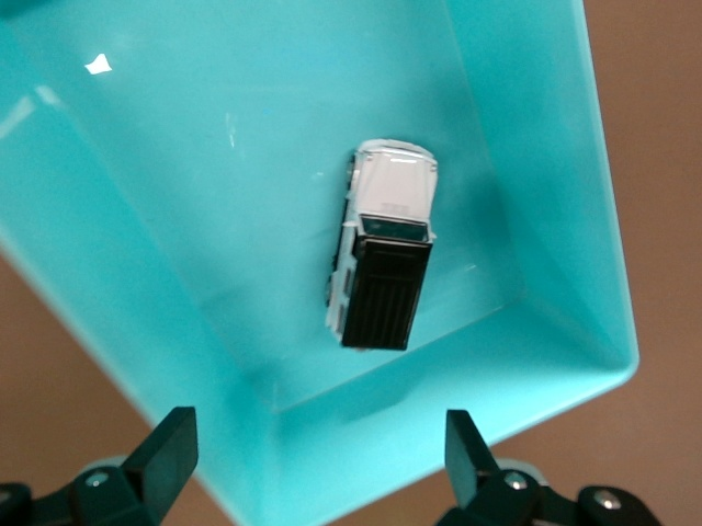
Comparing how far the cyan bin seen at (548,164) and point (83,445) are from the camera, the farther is point (83,445).
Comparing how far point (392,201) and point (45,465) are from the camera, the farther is point (45,465).
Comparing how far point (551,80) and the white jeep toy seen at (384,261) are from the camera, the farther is the white jeep toy seen at (384,261).
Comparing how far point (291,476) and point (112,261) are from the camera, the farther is point (291,476).
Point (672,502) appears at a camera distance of 459 mm.
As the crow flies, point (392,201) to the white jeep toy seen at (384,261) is 37 mm.
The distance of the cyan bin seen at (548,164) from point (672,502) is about 456 mm.
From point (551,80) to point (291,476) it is 275 mm.
